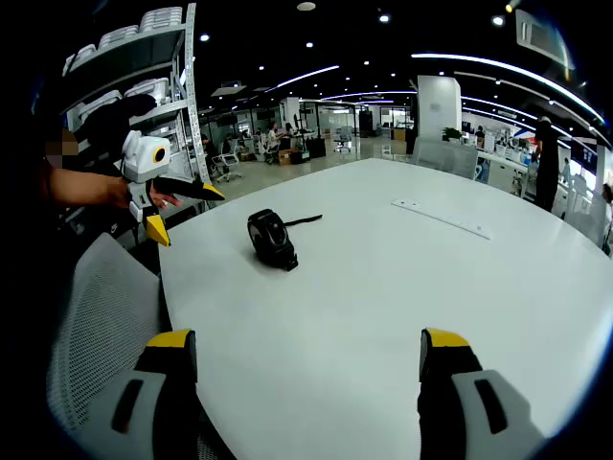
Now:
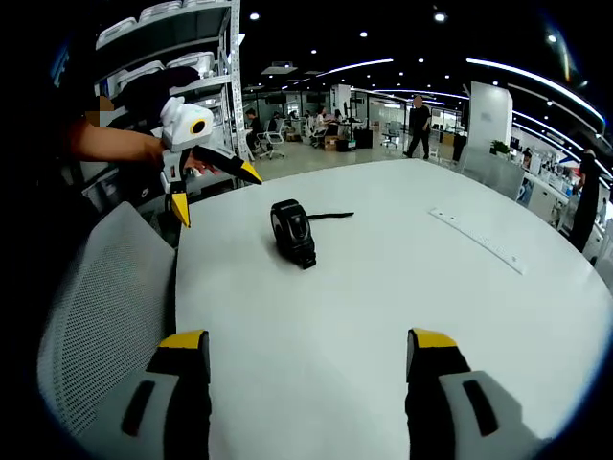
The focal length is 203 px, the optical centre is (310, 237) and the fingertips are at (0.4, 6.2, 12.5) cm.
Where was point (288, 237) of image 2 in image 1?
[269, 243]
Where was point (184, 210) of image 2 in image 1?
[162, 230]
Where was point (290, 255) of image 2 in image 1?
[271, 261]
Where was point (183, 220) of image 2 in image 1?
[162, 240]
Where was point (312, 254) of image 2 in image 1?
[293, 256]
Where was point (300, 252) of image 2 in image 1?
[282, 255]
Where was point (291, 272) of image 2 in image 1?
[275, 276]
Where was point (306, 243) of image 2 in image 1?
[286, 247]
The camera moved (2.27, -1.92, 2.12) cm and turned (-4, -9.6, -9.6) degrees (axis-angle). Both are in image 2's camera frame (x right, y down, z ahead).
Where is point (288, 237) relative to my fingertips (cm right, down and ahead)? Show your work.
Same point in image 1: (269, 243)
Lens distortion: small
Corrected for the turn = (269, 243) rotated by (4, 9.6, 9.6) degrees = (304, 225)
Disparity in x = 304 - 288 = 16 px
Pixels from centre = 304 - 310 = -6 px
Depth = (focal length * move right - pixels from centre * move ahead) / disparity = (203 * 2.27 - (-6) * 2.12) / 16 = (460.81 - (-12.72)) / 16 = 473.53 / 16 = 29.6 cm
Right of the camera = (x - centre x) * depth / focal length = (288 - 310) * 29.6 / 203 = -3.2 cm
Down from the camera = (y - centre y) * depth / focal length = (237 - 237) * 29.6 / 203 = 0.0 cm
From the fingertips = (right, down, depth) - fingertips = (-3.2, 0.0, 29.6) - (0.4, 6.2, 12.5) = (-3.6, -6.2, 17.1) cm
Between the fingers? no
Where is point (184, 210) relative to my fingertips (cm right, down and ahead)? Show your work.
Same point in image 1: (162, 230)
Lens distortion: too large to triangulate
Estimated depth ≈ 22.9 cm
Right of the camera ≈ -16.6 cm
Down from the camera ≈ -3.5 cm
From the fingertips = (right, down, depth) - fingertips = (-16.6, -3.5, 22.9) - (0.4, 6.2, 12.5) = (-17.0, -9.7, 10.4) cm
Between the fingers? no
